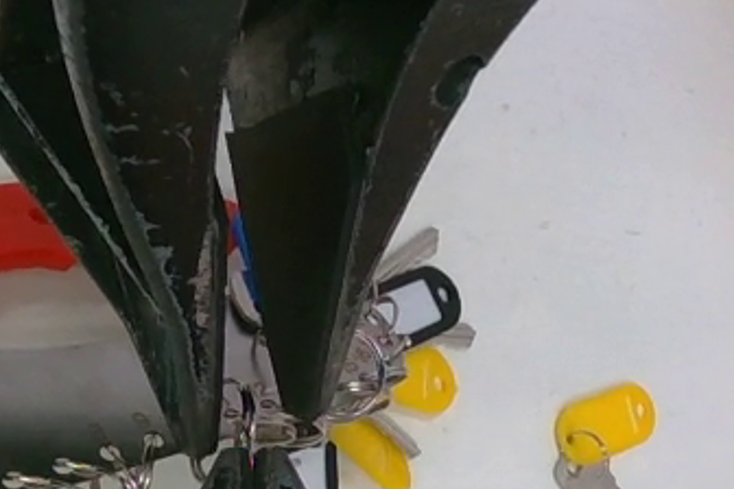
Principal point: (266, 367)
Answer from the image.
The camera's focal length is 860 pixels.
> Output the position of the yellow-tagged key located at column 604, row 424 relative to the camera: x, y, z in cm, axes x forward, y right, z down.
(29.6, 11.7, 2.0)
